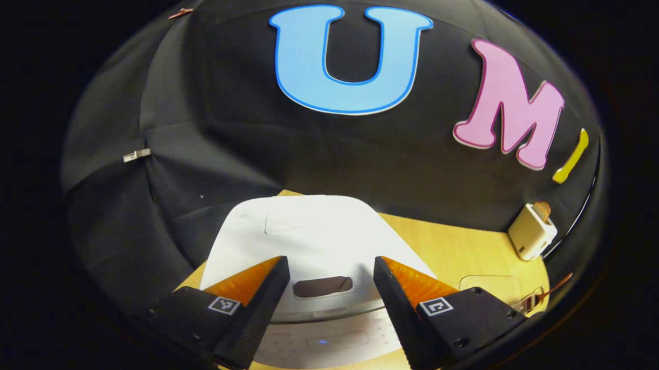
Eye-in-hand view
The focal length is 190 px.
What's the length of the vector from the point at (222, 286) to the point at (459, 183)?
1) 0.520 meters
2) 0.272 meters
1
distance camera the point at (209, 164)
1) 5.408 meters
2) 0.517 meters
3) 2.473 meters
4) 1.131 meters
2
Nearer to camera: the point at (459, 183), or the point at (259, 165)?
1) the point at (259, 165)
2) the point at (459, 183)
2
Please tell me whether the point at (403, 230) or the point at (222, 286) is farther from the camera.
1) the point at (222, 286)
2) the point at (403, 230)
2
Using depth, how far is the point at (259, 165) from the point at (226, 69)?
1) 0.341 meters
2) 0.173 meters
1
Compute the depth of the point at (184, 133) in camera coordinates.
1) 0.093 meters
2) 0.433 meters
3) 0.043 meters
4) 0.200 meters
2
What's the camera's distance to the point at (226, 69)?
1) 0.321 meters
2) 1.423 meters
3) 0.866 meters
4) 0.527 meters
1
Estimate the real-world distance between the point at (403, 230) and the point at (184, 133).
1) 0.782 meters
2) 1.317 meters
1
